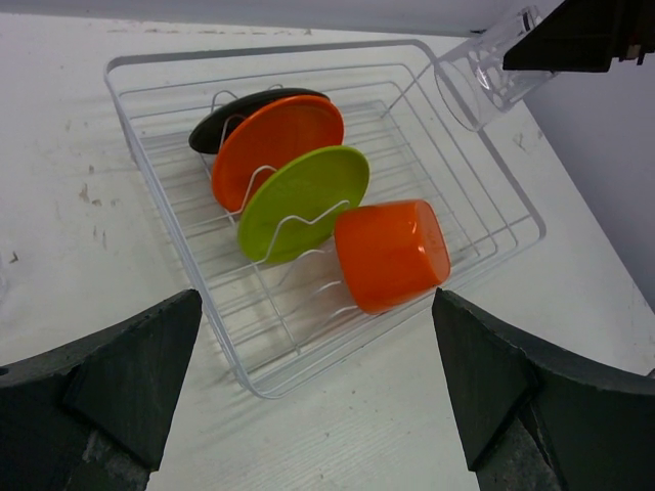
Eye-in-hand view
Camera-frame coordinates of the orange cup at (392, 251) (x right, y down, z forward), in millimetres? (52, 2, 353)
